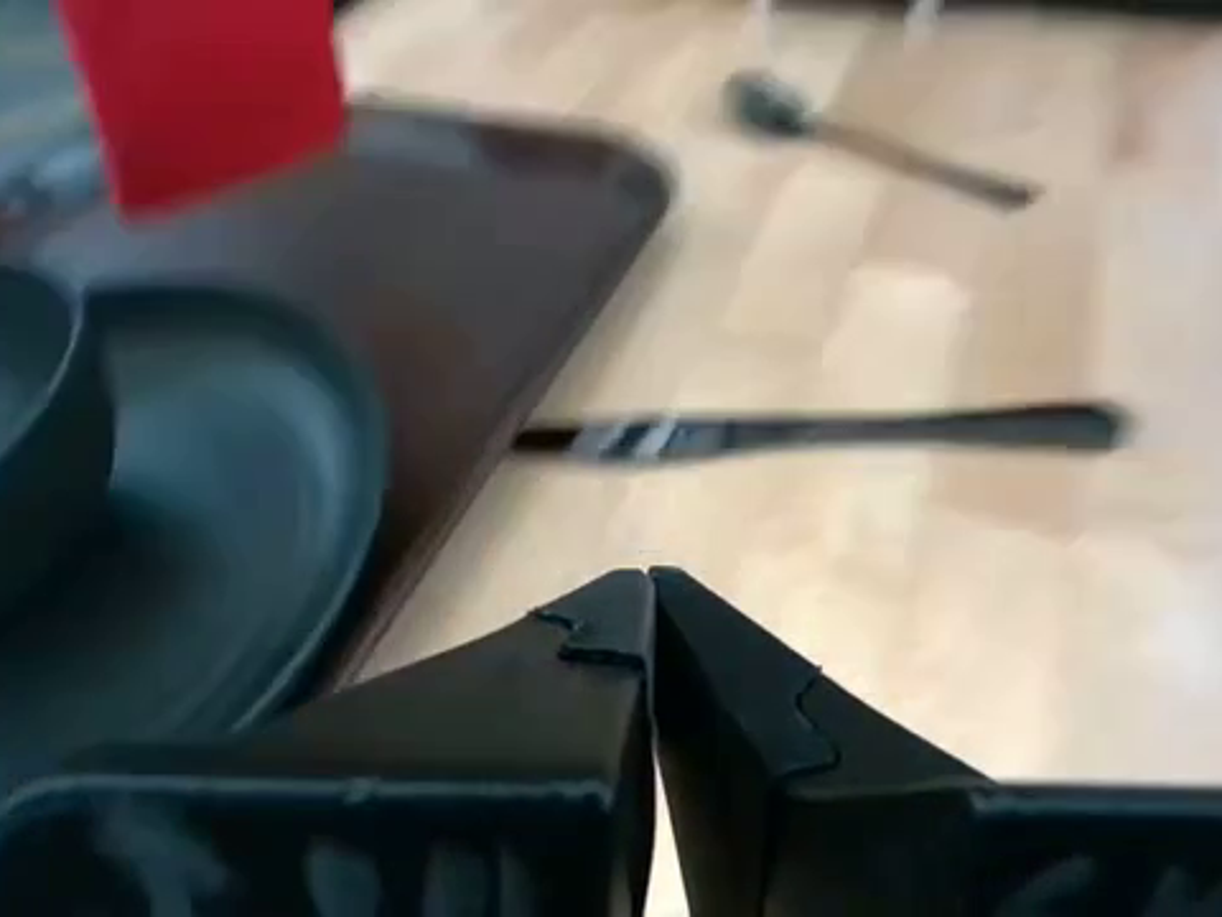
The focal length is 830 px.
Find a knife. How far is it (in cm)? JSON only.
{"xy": [1073, 424], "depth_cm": 29.9}
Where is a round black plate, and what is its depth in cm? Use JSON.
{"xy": [161, 645], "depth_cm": 25.3}
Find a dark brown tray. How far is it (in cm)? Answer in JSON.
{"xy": [454, 240], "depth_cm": 40.5}
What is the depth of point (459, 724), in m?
0.059
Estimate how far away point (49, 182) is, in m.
0.473
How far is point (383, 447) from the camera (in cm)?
27.4
